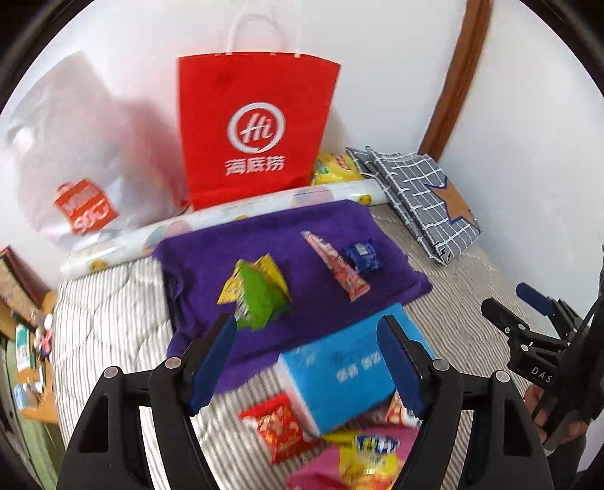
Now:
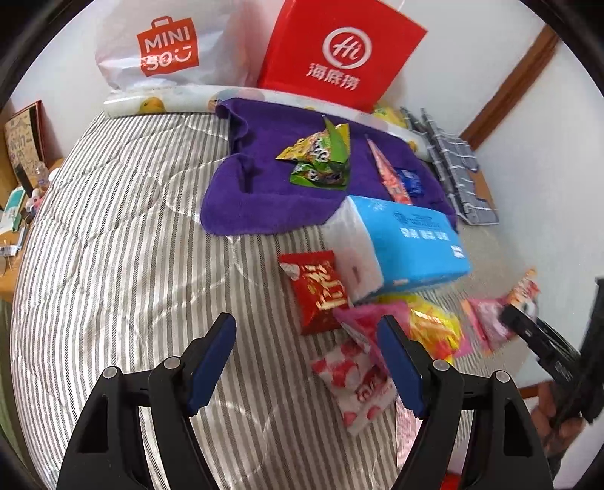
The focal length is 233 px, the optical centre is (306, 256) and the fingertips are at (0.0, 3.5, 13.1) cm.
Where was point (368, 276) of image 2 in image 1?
[310, 425]
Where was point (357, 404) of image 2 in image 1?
out of view
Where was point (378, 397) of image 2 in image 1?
out of view
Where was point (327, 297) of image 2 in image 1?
[284, 441]
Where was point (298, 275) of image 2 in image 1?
[256, 428]
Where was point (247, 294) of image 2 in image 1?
[226, 443]
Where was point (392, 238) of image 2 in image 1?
[324, 392]
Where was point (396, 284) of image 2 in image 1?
[335, 428]
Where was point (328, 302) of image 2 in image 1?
[286, 443]
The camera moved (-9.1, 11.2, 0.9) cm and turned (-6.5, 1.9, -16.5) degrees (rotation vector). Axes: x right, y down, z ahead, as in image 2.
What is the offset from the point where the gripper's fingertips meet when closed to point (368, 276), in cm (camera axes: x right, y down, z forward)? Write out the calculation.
In image 1: (310, 425)
Lens distortion: too large to triangulate
Depth ~ 17.8 cm
Right of the camera ~ 4.9 cm
Down from the camera ~ 1.6 cm
From the fingertips = (right, down, depth) - fingertips = (4.9, 1.6, 17.8) - (0.0, 3.5, 13.1) = (4.9, -1.9, 4.7) cm
Between the fingers? no
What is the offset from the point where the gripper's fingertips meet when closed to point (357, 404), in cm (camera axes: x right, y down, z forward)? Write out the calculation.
In image 1: out of view, so can't triangulate
Depth ~ 14.5 cm
Right of the camera ~ 3.8 cm
Down from the camera ~ 11.0 cm
From the fingertips = (right, down, depth) - fingertips = (3.8, 11.0, 14.5) - (0.0, 3.5, 13.1) = (3.8, 7.5, 1.4) cm
Between the fingers? no
